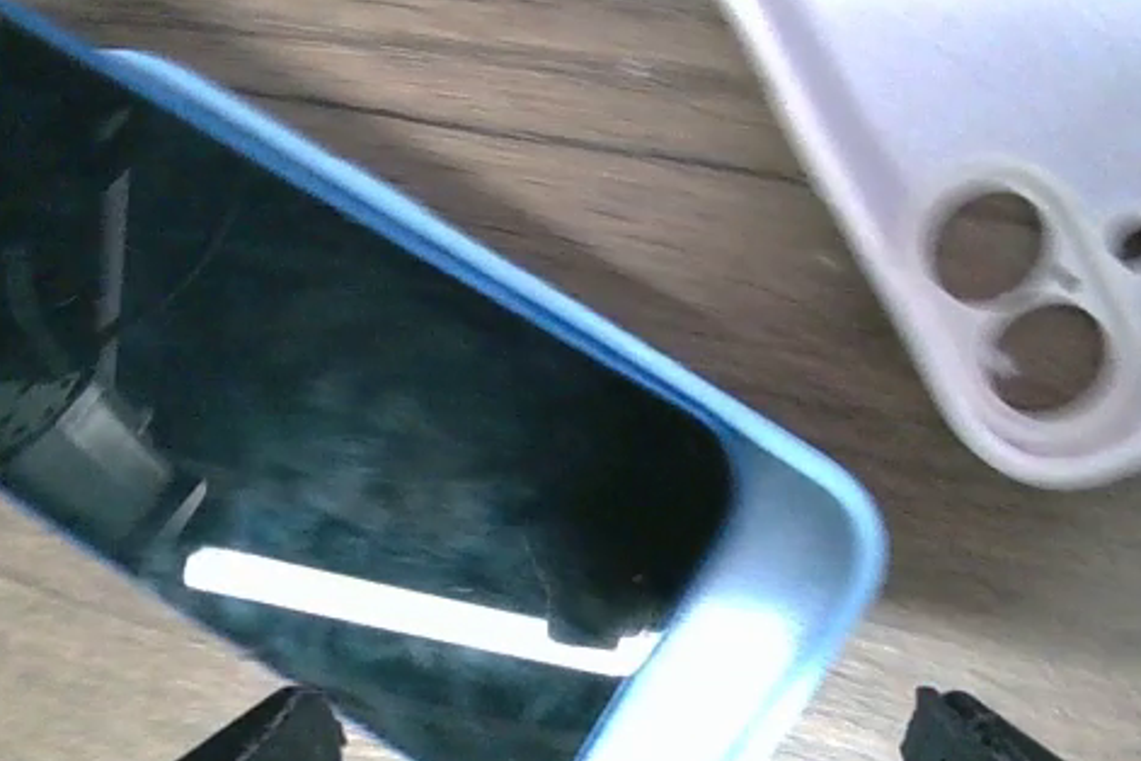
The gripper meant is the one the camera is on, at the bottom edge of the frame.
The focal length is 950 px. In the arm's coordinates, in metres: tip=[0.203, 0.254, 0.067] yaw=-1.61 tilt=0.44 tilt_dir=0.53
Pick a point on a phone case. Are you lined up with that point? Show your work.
Phone case: pixel (1101, 47)
Going straight down, the gripper lands at: (707, 609)
Offset right in the picture: about 0.053 m
Offset up in the picture: about 0.080 m
Picture right, in the arm's axes = (cos(yaw), sin(yaw)) = (cos(-1.61), sin(-1.61)) = (-0.039, -0.999)
Picture up, in the arm's axes = (-sin(yaw), cos(yaw)) = (0.999, -0.039)
Move = offset right * picture right + offset up * picture up = 0.053 * (-0.039, -0.999) + 0.080 * (0.999, -0.039) = (0.078, -0.056) m
Goal = tip + move = (0.203, 0.254) + (0.078, -0.056) = (0.281, 0.198) m
Distance to move = sqrt(0.078^2 + (-0.056)^2) = 0.096 m
Lined up (within 0.02 m)? 0.096 >= 0.02, so no
